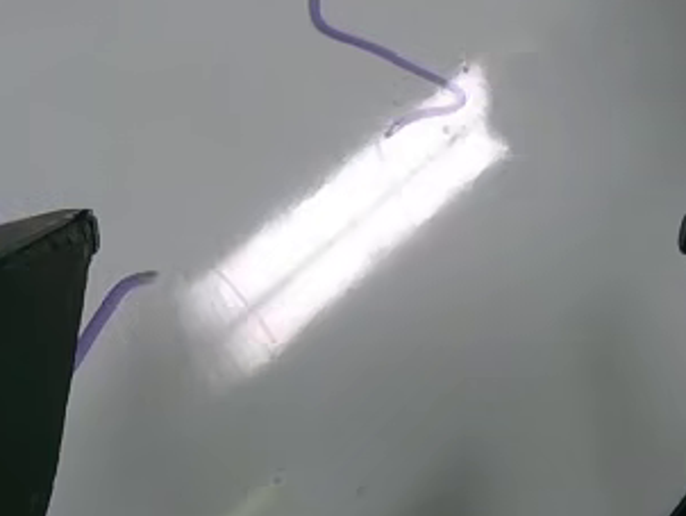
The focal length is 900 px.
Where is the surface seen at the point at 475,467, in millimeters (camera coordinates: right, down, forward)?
(23, 37, 163)

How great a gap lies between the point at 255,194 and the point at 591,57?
8.8 centimetres

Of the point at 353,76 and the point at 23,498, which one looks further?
the point at 353,76

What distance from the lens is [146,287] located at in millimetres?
166

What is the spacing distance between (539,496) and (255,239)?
0.228 ft

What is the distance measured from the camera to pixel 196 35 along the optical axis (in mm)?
188

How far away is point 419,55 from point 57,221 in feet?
0.394

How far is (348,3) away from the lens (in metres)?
0.200

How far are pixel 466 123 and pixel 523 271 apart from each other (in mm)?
35

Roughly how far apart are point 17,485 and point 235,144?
11.2 centimetres

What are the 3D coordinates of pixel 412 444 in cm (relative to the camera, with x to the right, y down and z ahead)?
(1.2, 3.3, 16.3)

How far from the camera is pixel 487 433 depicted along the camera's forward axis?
166mm

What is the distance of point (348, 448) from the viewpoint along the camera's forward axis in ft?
0.528

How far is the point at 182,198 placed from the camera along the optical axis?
0.574 feet

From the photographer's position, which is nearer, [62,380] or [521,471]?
[62,380]

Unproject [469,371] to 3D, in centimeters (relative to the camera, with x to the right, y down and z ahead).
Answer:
(2.3, 2.1, 17.1)

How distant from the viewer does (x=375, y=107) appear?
0.192 m

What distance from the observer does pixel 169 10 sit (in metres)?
0.189

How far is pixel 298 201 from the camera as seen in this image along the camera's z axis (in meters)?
0.180

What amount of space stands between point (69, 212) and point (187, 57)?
0.092m
